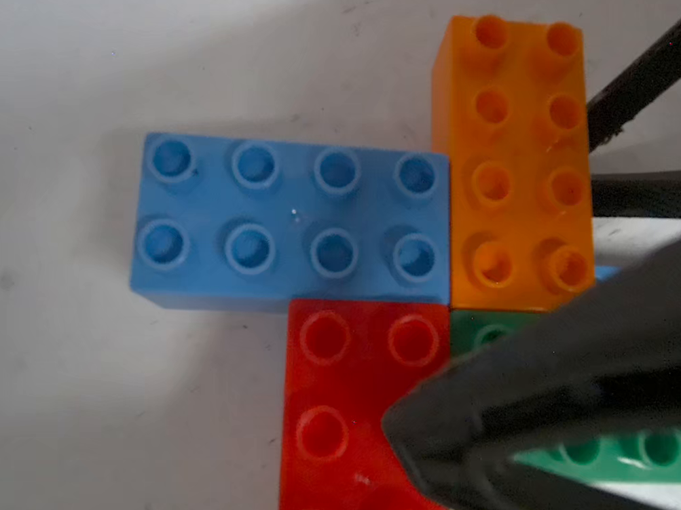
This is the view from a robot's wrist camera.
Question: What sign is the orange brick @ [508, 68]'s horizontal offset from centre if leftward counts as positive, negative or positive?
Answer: negative

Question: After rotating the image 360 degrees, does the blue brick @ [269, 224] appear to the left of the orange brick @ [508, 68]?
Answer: yes

